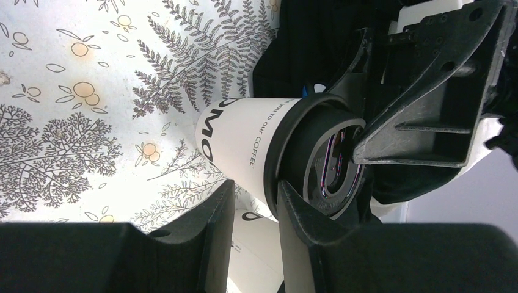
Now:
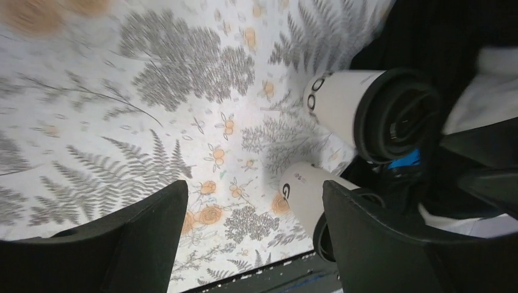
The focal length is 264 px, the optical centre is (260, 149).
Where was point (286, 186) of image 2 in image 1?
hidden
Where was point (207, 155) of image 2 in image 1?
hidden
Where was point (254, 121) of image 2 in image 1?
[145, 199]
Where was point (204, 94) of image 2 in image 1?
[38, 202]
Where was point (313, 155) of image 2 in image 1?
[241, 199]
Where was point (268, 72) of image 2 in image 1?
[139, 129]
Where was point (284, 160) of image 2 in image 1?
hidden
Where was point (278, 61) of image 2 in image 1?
[150, 110]
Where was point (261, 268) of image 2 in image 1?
out of view
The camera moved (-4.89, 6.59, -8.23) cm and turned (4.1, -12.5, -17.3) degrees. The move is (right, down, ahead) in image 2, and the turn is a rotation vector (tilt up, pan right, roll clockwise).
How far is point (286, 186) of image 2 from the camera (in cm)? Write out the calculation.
In image 1: hidden, so can't triangulate
Estimated depth ≈ 33.3 cm
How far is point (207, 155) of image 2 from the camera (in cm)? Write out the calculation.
In image 1: hidden, so can't triangulate
Estimated depth ≈ 29.8 cm
